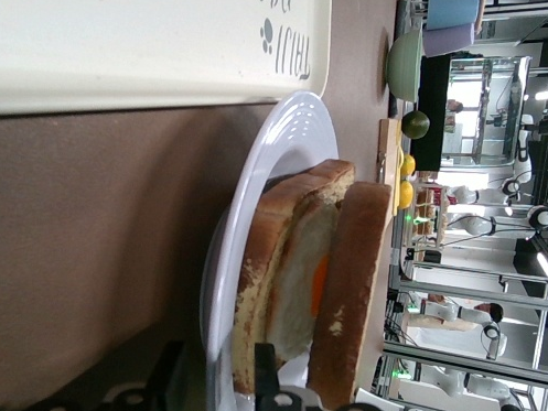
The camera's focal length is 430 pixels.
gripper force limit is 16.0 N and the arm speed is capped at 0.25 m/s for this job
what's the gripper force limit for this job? 16.0 N
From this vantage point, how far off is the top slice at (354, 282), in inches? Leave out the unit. 6.6
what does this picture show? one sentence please a sideways view of a fried egg sandwich on a white plate, sitting on a brown table next to a cream tray, with a robot lab in the background.
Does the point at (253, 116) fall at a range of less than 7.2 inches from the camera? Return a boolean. false
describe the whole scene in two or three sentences the image is turned on its side and shows a brown tabletop with a white plate holding bread slices and a fried egg, next to a cream tray with a paw print on it. further back there are colorful bowls and some green and yellow round fruit-like items. behind the table is a bright lab space with several white robot arms and metal frames.
